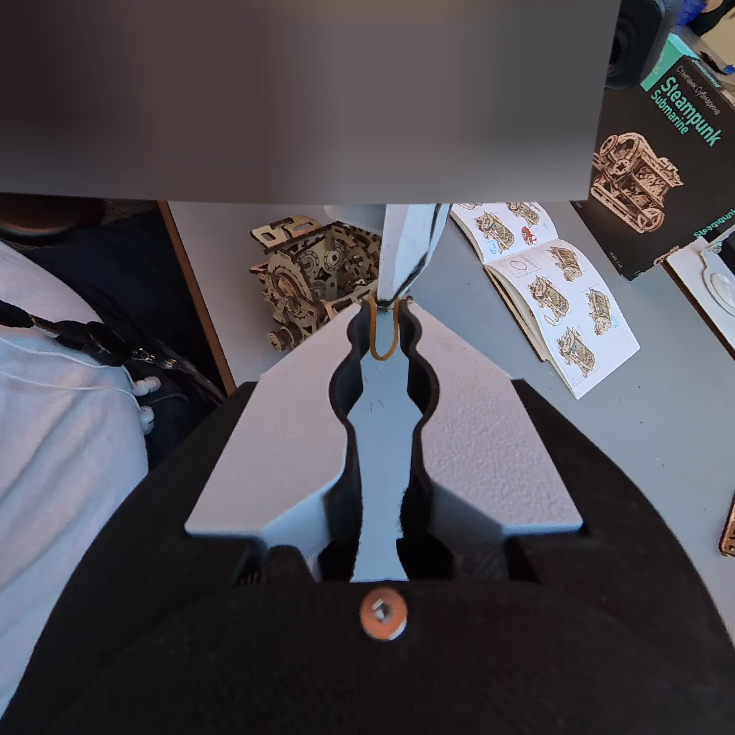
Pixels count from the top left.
Is it the point at (246, 341) or the point at (464, 369) that's farther from the camera?
(a) the point at (246, 341)
(b) the point at (464, 369)
a

Can you measure the point at (643, 669) to the point at (163, 411)?
(a) 171 mm
(b) 87 mm
(c) 337 mm
c

Is the point at (12, 298) less than 100 mm out from the lens?
(a) Yes
(b) No
b

If I'm looking through this camera, how far away is the point at (369, 451)?
(a) 258 mm
(b) 175 mm
a

